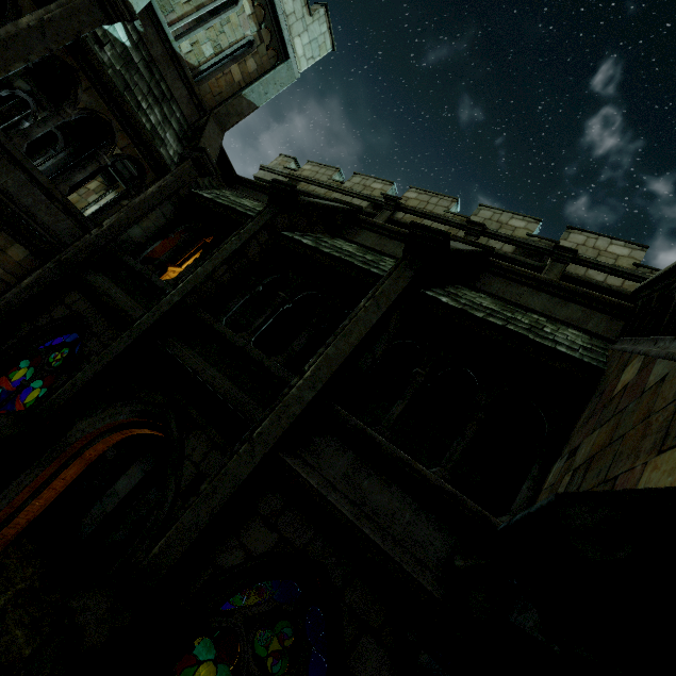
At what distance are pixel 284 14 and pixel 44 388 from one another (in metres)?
14.9

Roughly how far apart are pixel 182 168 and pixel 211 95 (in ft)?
9.87

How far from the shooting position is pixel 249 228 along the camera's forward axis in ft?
23.5

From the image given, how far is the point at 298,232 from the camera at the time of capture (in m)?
7.83

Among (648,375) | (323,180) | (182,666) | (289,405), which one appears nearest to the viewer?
(648,375)

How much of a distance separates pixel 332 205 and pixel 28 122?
10.2 metres

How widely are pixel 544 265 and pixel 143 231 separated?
11.4 meters

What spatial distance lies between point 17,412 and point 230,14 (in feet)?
36.3

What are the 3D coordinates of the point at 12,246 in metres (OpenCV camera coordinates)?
(-6.80, -1.91, 7.13)

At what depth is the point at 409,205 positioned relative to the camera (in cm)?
1350

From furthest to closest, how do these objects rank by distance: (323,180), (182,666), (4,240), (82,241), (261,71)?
(323,180) > (261,71) > (182,666) > (82,241) > (4,240)

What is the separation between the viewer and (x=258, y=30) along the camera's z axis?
10145 millimetres

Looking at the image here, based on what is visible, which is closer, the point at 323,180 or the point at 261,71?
the point at 261,71

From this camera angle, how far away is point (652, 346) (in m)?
3.30

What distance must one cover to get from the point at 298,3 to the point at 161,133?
649 centimetres

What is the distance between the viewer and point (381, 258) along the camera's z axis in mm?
7497

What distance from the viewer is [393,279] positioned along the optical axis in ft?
18.1

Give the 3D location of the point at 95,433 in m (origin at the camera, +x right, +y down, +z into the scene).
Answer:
(-4.04, 1.60, 5.67)

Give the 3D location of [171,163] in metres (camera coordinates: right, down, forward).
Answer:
(-4.20, -4.41, 8.63)

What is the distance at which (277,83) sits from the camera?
11.0 meters

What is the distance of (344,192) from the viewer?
585 inches

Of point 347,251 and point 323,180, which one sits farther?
point 323,180

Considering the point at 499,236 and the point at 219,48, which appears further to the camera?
the point at 499,236
